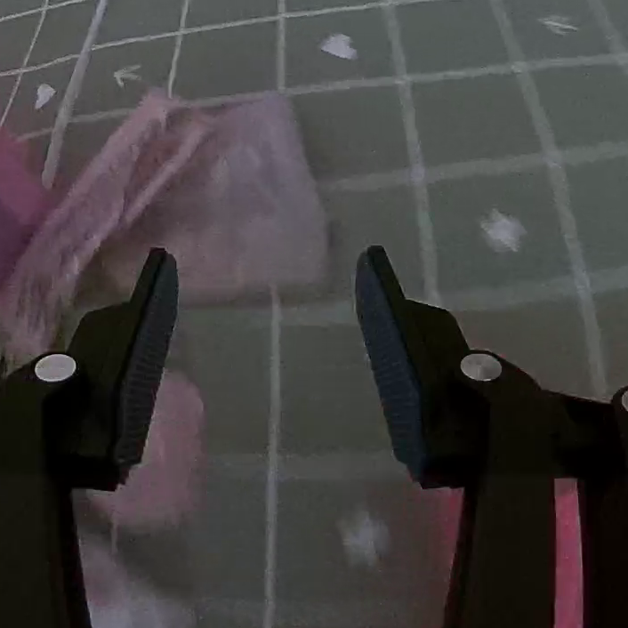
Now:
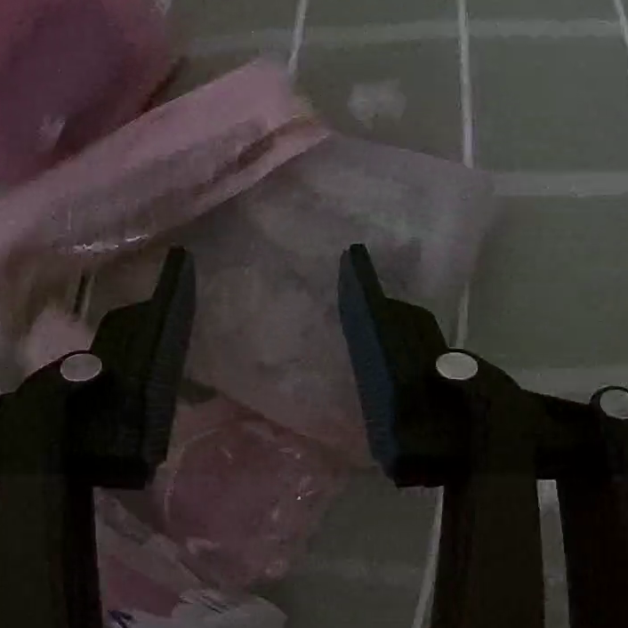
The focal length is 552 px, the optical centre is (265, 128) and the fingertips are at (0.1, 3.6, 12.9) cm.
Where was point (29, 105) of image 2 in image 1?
out of view
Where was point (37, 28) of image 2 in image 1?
out of view
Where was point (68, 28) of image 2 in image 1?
out of view
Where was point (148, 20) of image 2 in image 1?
[36, 191]
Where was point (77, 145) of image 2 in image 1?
out of view
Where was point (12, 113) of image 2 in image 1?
out of view
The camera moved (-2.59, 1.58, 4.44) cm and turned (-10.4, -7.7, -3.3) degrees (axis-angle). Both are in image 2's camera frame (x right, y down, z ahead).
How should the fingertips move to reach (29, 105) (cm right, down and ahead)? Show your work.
In image 1: out of view, so can't triangulate
Depth by eye: about 12.4 cm
Right of the camera: about -5.7 cm
Down from the camera: about -0.5 cm
From the fingertips = (right, down, depth) - fingertips = (-5.7, -0.5, 12.4) - (0.1, 3.6, 12.9) = (-5.8, -4.1, -0.5) cm
Is that point where the fingertips would close? no
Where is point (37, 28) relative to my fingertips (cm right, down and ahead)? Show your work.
In image 1: out of view, so can't triangulate
Depth by eye: about 11.5 cm
Right of the camera: about -5.1 cm
Down from the camera: about -2.2 cm
From the fingertips = (right, down, depth) - fingertips = (-5.1, -2.2, 11.5) - (0.1, 3.6, 12.9) = (-5.2, -5.8, -1.4) cm
Is that point where the fingertips would close? no
